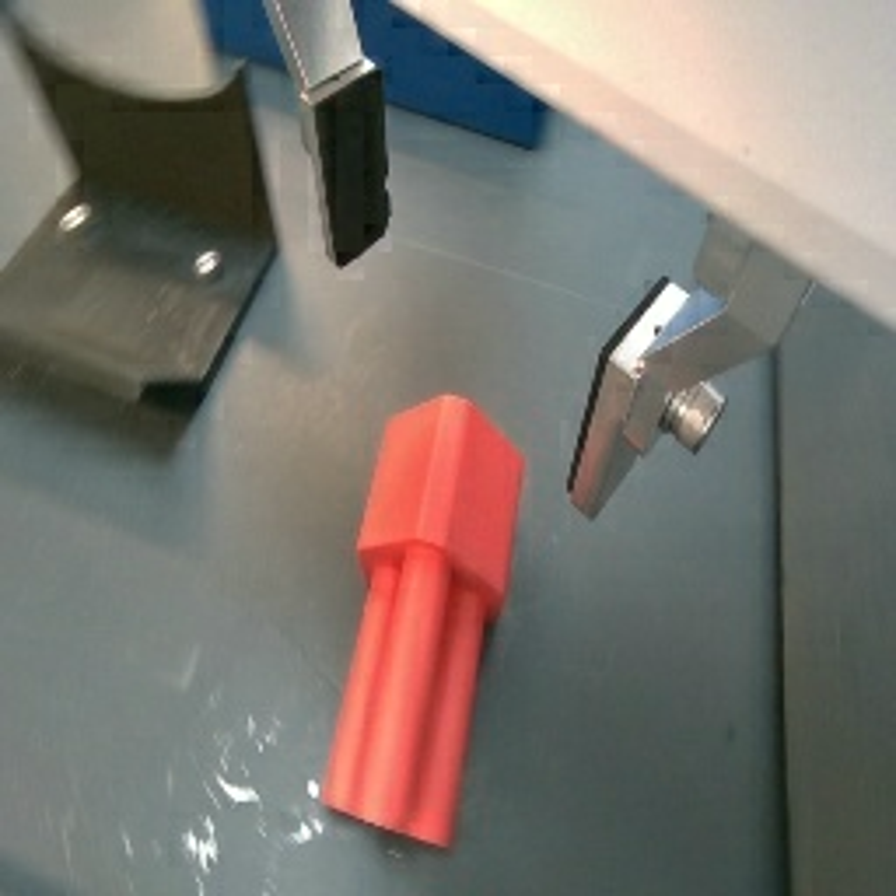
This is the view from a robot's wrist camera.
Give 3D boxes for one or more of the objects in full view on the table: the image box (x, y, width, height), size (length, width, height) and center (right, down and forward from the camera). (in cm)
red plastic part: [322, 396, 203, 451], [9.6, 4.9, 5.2], [-0.8, 4.2, 18.0] cm

